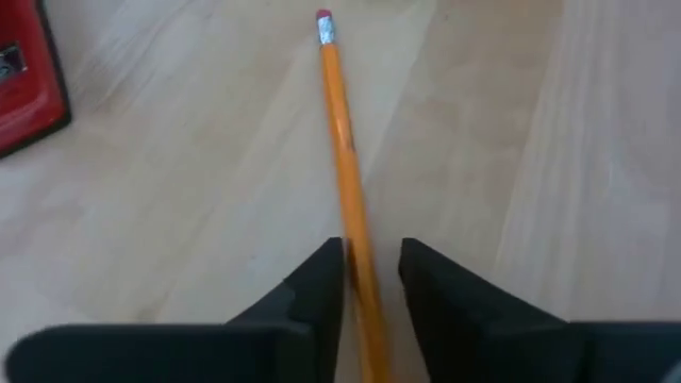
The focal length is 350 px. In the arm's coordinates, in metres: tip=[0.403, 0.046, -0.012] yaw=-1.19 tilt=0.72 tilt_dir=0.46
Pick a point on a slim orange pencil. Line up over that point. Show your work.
Slim orange pencil: pixel (343, 170)
Spot straight below the gripper: (375, 254)
Error right in the image ~ -0.010 m
Error up in the image ~ 0.026 m
Image right, in the arm's axes = (cos(yaw), sin(yaw)) = (cos(-1.19), sin(-1.19)) = (0.372, -0.928)
Image up, in the arm's axes = (-sin(yaw), cos(yaw)) = (0.928, 0.372)
Move = error right * image right + error up * image up = -0.010 * (0.372, -0.928) + 0.026 * (0.928, 0.372) = (0.020, 0.019) m
New position = tip + move = (0.403, 0.046) + (0.020, 0.019) = (0.423, 0.065) m
Length of the move = sqrt(0.020**2 + 0.019**2) = 0.028 m
Lined up already (within 0.02 m)? 0.028 >= 0.02, so no
